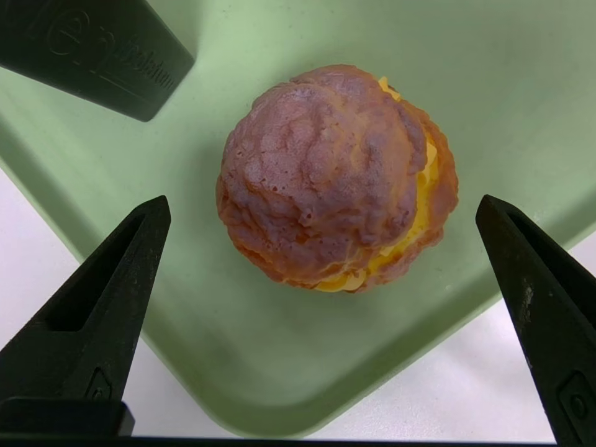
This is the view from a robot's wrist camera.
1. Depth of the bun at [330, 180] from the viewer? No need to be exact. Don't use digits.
ten centimetres
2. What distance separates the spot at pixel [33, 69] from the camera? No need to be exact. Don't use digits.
nine centimetres
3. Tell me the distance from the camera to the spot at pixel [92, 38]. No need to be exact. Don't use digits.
ten centimetres
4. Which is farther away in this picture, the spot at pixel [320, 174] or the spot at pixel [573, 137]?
the spot at pixel [573, 137]
